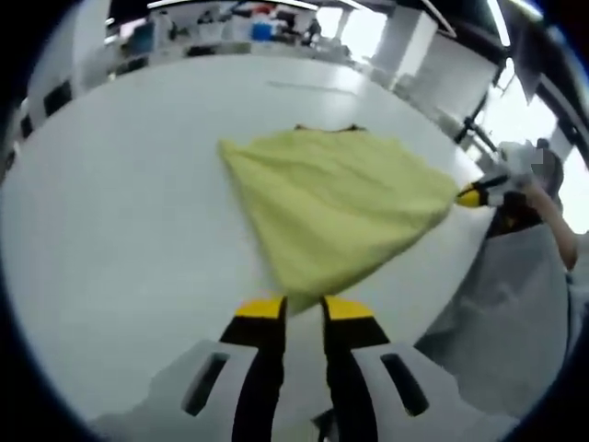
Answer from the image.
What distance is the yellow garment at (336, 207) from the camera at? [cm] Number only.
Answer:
21.0
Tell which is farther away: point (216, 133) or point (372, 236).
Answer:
point (216, 133)
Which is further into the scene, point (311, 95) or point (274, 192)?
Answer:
point (311, 95)
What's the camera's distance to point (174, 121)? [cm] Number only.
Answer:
25.0
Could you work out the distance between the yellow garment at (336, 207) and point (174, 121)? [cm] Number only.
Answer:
29.7
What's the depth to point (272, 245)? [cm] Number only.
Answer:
16.3
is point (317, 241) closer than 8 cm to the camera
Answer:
No.
